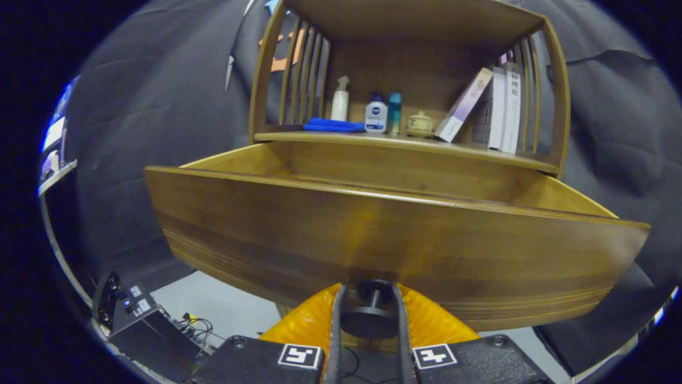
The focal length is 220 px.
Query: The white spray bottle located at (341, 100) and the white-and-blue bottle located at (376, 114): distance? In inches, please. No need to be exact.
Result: 5 inches.
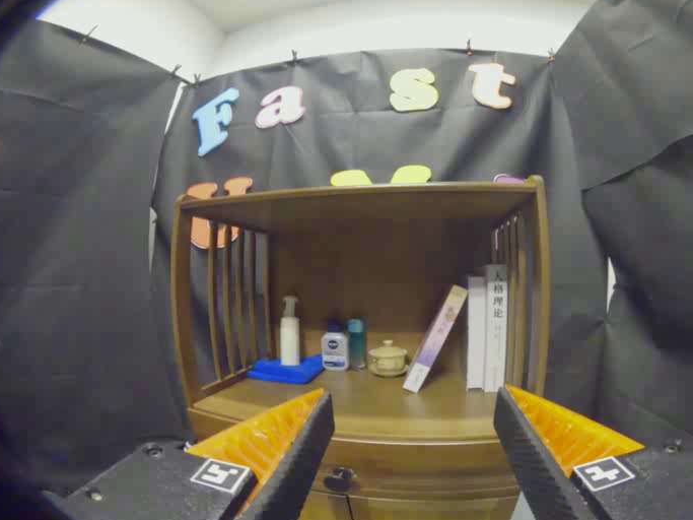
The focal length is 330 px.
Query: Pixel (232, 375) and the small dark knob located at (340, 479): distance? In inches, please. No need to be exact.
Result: 13 inches.
